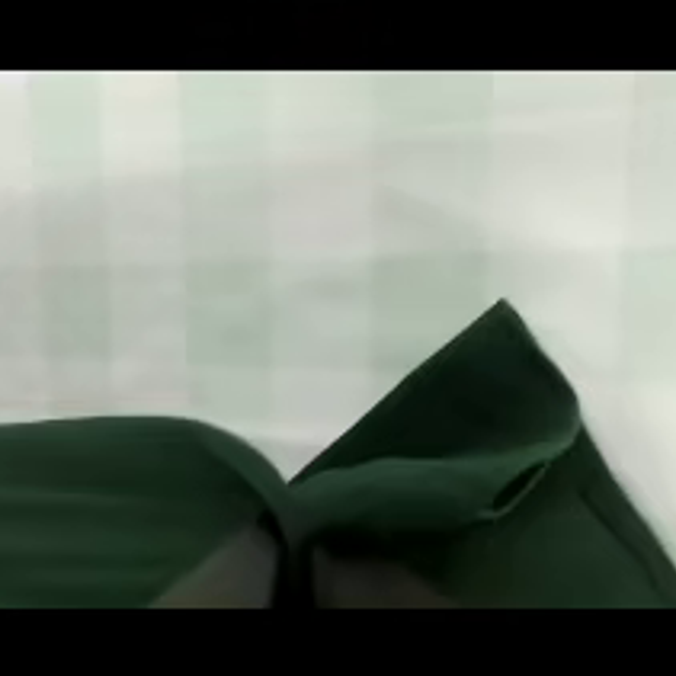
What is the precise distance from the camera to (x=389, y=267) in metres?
0.26

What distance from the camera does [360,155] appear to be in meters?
0.26

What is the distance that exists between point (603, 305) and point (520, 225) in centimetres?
3.6

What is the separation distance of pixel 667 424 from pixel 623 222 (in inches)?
2.46

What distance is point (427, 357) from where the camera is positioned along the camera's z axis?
0.26m

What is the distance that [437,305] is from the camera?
25.6cm

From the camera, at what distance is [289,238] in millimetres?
275

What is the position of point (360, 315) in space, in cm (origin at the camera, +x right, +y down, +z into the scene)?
(0.8, -0.8, 26.6)

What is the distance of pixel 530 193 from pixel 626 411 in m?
0.07

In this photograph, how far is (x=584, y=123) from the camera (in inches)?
9.11

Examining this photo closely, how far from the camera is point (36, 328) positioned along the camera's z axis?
33.7 centimetres

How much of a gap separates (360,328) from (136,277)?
0.10 meters

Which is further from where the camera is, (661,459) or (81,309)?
(81,309)

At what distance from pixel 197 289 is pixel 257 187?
4.8 cm

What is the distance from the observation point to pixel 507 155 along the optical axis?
0.24m

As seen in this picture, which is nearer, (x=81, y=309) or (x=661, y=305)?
(x=661, y=305)

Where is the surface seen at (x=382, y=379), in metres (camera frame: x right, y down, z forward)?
(0.016, 0.015, 0.267)

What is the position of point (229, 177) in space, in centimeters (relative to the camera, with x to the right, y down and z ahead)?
(-4.2, -6.2, 28.5)

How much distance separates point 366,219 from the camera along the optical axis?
26.3 cm
